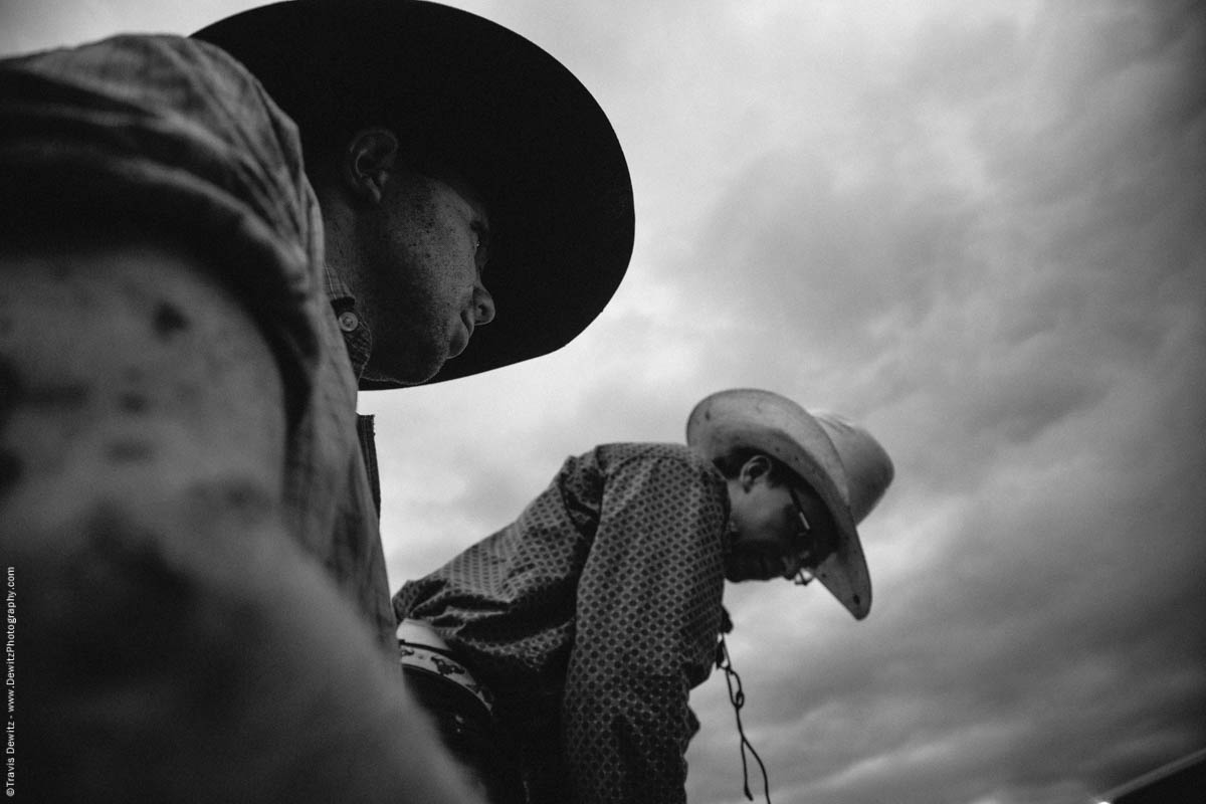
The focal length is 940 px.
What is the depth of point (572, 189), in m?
0.769
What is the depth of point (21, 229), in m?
0.236
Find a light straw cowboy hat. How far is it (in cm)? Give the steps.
Position in the image: (809, 458)
Endpoints: (735, 391), (869, 610)
Size in the image = √((869 − 735)² + (610 − 391)²) = 257 px
Physical size ≈ 33.0 cm
Depth = focal length × physical size / size in the image = 940 × 33.0 / 257 = 120.7 cm
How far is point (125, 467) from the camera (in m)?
0.218
